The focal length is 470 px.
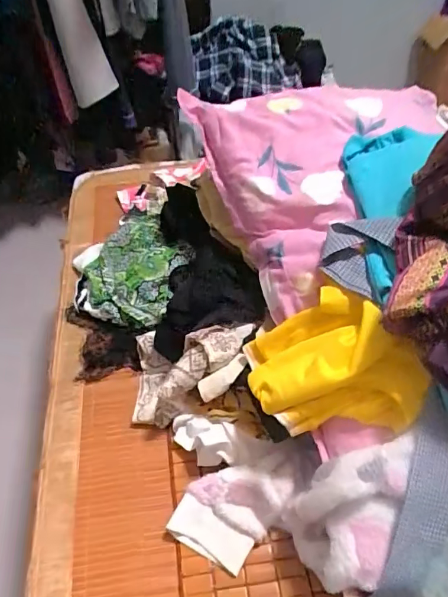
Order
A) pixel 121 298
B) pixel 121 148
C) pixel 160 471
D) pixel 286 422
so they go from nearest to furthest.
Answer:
pixel 286 422, pixel 160 471, pixel 121 298, pixel 121 148

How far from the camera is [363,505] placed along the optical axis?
1.420 ft

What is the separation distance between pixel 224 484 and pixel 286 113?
49.2 cm

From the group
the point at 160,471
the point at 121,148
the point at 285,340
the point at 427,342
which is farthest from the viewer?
the point at 121,148

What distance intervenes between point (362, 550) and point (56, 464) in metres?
0.391

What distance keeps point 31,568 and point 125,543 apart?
11.1 cm

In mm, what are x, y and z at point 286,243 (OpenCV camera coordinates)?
(77, -68, 576)

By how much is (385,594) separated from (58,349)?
0.547 meters

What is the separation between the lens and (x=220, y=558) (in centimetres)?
52.7

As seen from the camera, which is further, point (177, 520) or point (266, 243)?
point (266, 243)

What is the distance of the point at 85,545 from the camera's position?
547 millimetres

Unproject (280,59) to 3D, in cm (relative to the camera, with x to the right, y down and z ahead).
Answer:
(19.7, -83.1, 162.2)

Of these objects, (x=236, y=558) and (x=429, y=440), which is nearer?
(x=429, y=440)

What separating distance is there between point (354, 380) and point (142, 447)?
1.018 feet

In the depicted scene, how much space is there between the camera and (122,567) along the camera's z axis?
53.1cm

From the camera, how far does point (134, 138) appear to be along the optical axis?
6.004 feet

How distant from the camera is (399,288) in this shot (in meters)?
0.428

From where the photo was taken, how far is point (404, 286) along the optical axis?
428 mm

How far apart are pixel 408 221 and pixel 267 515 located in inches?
14.19

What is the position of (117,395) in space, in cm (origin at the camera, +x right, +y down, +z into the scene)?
(-15.4, 14.0, 67.6)

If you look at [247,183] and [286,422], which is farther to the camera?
[247,183]

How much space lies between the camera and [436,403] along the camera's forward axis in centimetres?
43.2

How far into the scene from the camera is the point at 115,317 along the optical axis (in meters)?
0.741
